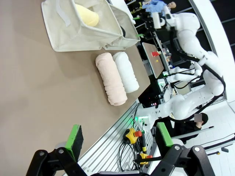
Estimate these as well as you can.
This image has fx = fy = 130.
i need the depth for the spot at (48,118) About 30.0 cm
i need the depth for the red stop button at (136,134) About 79.5 cm
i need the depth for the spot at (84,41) About 43.3 cm
